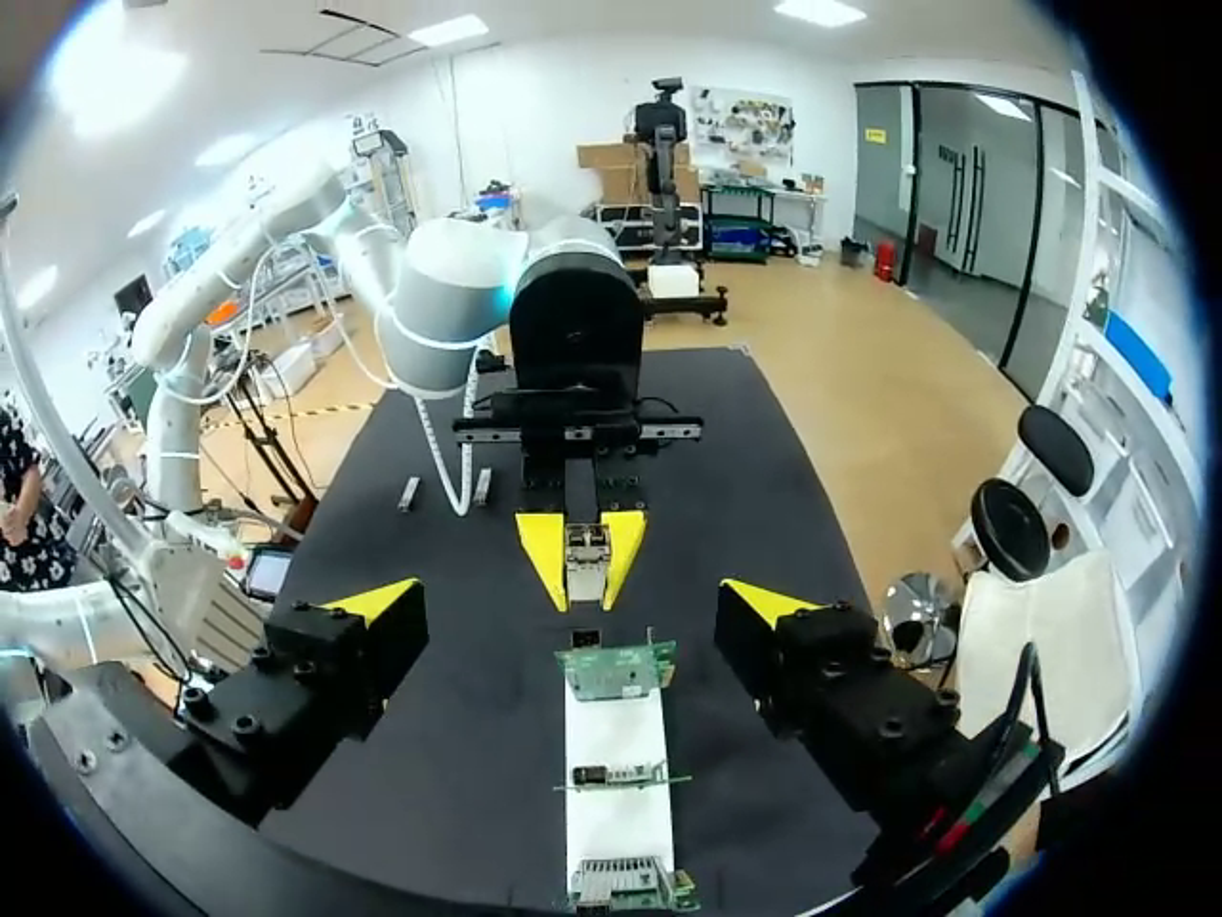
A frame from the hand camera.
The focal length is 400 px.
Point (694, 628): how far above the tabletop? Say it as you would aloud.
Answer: Zero centimetres.
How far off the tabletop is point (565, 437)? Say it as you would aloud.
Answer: Twenty-two centimetres.
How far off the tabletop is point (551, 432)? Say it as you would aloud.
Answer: Twenty-two centimetres.
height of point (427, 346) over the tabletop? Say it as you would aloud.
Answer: Twenty-one centimetres.
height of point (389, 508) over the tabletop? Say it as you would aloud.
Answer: Zero centimetres.
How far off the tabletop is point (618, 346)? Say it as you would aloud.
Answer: Twenty-five centimetres.
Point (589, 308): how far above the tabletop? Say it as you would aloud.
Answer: Twenty-eight centimetres.
